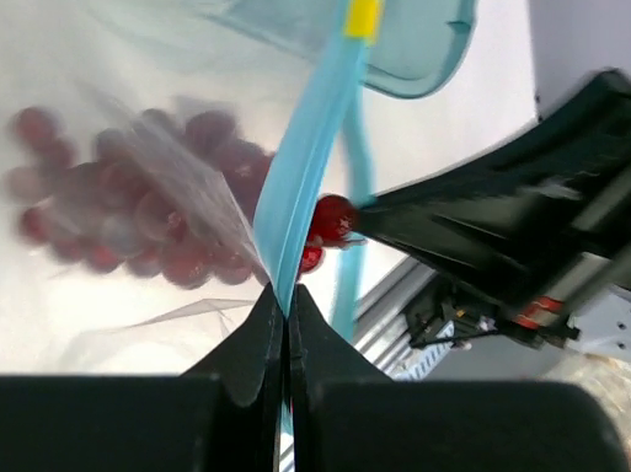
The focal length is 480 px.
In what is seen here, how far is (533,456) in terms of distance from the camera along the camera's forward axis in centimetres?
3.2

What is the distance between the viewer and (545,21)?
0.633 metres

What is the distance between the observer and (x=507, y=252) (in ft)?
0.731

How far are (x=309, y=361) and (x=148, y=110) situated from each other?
0.281 m

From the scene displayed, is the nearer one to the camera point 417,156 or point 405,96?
point 405,96

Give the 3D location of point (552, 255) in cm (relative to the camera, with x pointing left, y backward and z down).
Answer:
(-10.2, -21.0, 0.8)

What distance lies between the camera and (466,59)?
1.759 ft

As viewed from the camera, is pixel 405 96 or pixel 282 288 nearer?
pixel 282 288

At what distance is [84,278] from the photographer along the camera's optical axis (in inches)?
12.32

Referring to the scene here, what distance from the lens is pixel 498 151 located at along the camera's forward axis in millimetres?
217

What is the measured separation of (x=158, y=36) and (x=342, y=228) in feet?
0.695

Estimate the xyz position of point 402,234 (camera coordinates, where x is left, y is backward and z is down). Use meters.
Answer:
(-0.040, -0.223, -0.001)

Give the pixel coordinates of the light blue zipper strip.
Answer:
(313,166)

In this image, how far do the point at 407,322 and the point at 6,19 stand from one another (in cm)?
46.9

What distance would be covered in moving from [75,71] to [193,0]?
0.327 ft

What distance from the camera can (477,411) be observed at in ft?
0.110

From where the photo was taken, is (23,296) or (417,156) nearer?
(23,296)

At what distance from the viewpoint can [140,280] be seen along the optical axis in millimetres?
340
